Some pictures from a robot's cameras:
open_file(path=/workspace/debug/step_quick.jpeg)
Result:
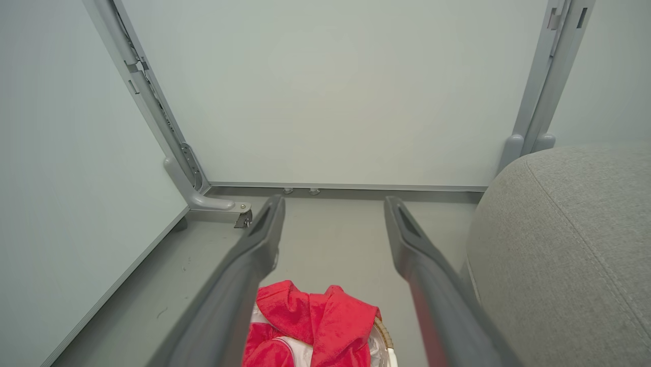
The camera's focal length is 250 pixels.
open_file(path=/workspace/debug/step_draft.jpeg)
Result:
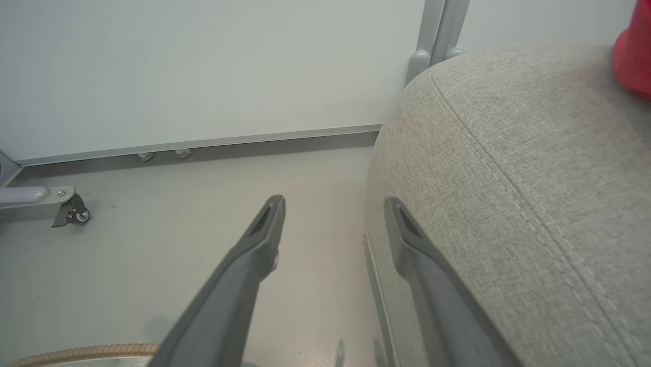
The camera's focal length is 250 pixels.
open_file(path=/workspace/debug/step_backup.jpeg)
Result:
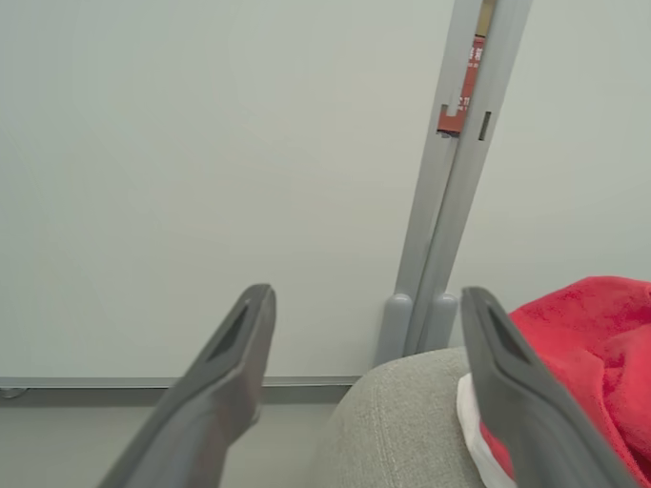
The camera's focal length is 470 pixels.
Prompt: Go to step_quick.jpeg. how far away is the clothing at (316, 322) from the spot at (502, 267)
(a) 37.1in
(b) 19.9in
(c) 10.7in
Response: c

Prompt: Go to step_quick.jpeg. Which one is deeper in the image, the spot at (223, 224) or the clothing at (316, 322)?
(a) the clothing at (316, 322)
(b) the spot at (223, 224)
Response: b

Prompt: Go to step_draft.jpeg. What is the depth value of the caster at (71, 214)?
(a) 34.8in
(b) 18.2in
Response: b

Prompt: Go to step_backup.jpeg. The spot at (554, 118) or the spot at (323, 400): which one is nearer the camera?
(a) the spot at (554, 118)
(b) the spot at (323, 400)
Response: a

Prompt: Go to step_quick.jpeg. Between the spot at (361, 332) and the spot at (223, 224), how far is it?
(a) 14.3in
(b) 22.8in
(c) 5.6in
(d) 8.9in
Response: b

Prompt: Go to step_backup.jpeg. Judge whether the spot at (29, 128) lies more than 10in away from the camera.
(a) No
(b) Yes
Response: b

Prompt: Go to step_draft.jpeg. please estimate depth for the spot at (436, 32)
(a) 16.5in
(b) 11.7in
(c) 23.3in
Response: a

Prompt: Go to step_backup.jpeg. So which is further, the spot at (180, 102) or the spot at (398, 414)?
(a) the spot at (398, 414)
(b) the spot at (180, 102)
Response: b

